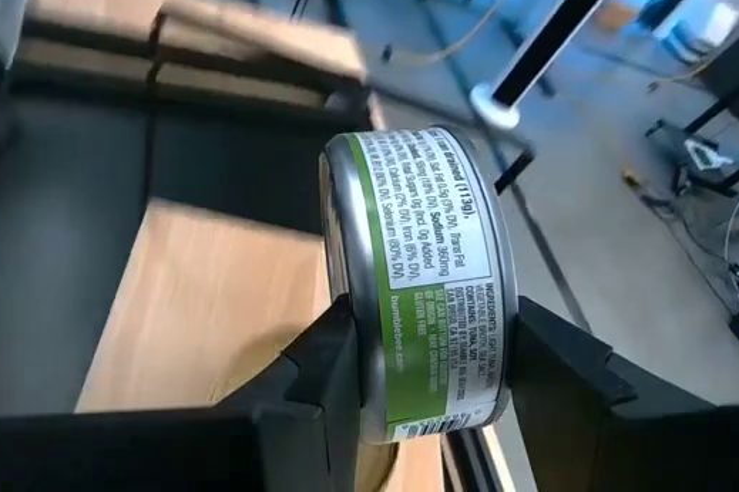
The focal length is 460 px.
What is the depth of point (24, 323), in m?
0.271
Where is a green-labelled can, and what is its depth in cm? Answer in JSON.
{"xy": [419, 255], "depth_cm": 9.1}
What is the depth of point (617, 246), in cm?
228.6
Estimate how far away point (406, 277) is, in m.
0.089
